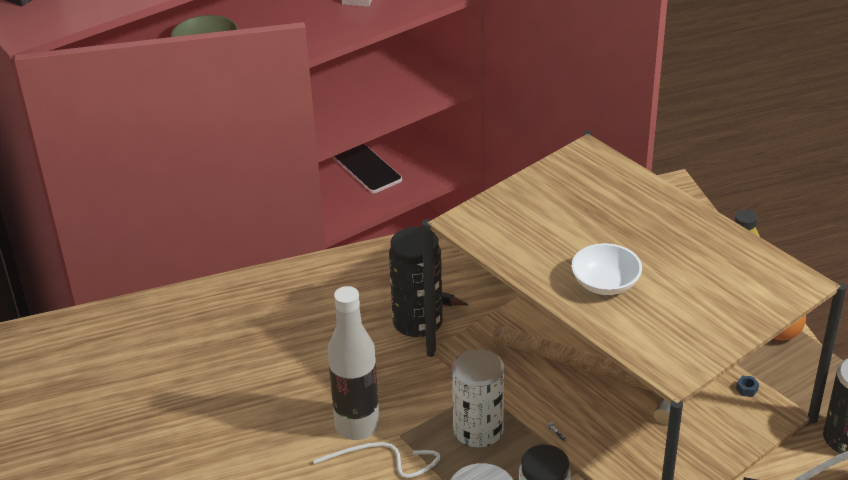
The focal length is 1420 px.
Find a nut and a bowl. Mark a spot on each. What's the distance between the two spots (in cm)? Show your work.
Nut: at (747, 382), depth ≈ 191.5 cm
Bowl: at (606, 268), depth ≈ 175.7 cm
Offset in the image plane ≈ 26.2 cm
Depth offset = 191.5 - 175.7 = 15.8 cm
Total distance = √(offset in the image plane² + depth offset²) = √(26.2² + 15.8²) = 30.6 cm
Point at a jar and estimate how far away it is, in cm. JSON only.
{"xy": [412, 282], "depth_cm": 194.6}
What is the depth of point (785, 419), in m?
1.869
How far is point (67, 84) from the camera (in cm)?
213.6
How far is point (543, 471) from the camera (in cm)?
169.4
